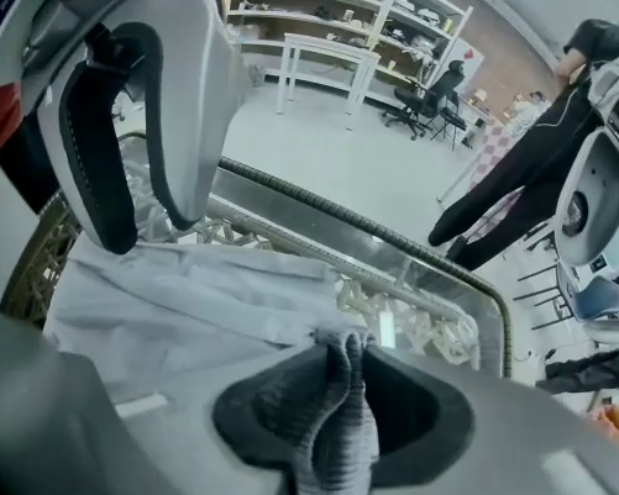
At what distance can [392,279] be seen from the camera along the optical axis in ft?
0.55

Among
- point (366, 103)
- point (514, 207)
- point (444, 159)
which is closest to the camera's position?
point (514, 207)

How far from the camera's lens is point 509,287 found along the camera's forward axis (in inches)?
39.58

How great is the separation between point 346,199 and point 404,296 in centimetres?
115.2

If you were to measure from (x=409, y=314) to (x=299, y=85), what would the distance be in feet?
10.94

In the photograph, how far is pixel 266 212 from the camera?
190 millimetres

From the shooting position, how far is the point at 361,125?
75.17 inches

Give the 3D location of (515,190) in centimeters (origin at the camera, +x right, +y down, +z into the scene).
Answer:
(107.6, -32.9, 59.6)

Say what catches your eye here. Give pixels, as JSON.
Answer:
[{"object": "pants", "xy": [195, 295]}]

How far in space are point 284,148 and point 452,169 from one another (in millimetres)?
2082

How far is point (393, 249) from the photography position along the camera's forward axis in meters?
0.18

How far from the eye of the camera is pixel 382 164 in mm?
1538

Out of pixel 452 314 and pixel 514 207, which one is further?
pixel 514 207

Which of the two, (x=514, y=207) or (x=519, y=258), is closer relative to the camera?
(x=514, y=207)

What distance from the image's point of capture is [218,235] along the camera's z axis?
0.593 ft

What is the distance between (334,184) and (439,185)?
1189 mm

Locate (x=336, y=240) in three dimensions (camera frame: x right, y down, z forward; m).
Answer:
(0.027, -0.007, 0.183)

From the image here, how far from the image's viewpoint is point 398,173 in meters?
1.52
